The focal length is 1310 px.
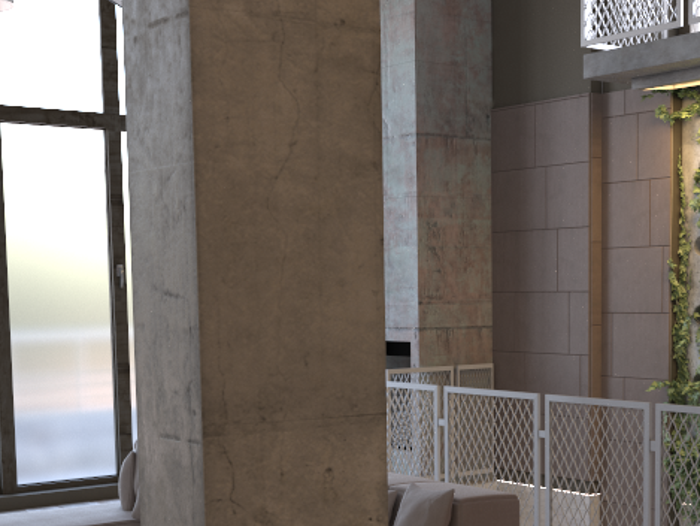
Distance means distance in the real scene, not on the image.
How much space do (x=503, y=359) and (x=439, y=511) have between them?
19.4 feet

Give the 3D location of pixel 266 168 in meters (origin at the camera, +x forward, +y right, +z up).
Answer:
(3.13, -0.19, 0.22)

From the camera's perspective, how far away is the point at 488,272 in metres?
11.2

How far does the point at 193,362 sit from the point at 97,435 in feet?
26.0

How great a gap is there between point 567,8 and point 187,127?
7908 millimetres

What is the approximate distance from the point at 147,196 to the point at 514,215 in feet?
26.1

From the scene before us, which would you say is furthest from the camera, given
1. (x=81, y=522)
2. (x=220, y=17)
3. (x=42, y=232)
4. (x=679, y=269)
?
(x=42, y=232)

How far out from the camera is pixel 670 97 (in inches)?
383

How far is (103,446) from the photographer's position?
10714 mm

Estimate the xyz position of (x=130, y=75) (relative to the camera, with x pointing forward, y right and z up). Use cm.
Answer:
(327, -52, 44)

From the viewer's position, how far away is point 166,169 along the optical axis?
123 inches

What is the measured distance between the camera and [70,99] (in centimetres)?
1067

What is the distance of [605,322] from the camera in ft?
33.6

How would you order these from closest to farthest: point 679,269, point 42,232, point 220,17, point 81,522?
point 220,17 → point 81,522 → point 679,269 → point 42,232

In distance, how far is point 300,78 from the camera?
3.19 m

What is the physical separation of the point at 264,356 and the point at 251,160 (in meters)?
0.45

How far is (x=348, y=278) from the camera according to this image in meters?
3.25

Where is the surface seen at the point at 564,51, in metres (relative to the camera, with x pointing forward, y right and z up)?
(10.50, 1.70, 1.65)

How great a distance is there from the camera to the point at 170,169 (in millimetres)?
3109

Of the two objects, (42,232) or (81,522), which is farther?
(42,232)

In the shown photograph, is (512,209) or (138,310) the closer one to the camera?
(138,310)

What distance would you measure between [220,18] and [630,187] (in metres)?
7.38
